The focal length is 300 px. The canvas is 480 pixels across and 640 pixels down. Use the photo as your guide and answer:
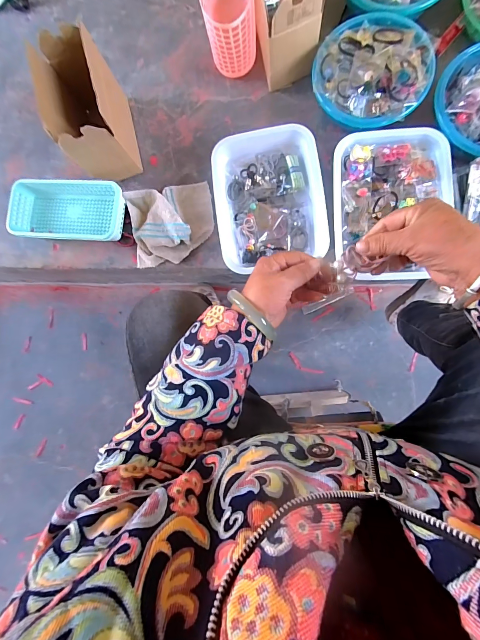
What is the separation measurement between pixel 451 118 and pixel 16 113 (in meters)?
0.977

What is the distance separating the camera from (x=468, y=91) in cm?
57.2

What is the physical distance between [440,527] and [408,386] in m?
0.737

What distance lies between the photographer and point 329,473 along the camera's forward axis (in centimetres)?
22.4

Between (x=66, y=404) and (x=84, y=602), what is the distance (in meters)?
0.887

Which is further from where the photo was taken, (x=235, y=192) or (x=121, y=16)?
(x=121, y=16)

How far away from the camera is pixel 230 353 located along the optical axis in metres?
0.321

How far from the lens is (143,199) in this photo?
69.8 centimetres

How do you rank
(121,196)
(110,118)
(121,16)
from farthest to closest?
(121,16) > (121,196) > (110,118)

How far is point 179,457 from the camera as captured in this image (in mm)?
308

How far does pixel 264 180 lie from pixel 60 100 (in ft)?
1.439

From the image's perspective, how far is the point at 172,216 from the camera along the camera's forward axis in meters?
0.645

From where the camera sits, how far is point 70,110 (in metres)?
0.630

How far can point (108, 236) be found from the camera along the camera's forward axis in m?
0.656

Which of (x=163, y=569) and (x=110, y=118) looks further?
(x=110, y=118)

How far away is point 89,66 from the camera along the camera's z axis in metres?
0.537

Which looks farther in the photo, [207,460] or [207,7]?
[207,7]

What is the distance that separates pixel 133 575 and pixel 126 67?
3.162ft

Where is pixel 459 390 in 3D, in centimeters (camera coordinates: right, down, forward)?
(26.0, 8.3, 35.7)

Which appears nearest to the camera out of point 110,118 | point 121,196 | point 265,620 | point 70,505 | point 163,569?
point 265,620

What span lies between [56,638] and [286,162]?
0.725 m

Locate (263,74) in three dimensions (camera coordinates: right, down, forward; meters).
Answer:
(0.054, -0.563, 0.689)

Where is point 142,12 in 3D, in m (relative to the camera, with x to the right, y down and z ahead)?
(-0.234, -0.735, 0.719)
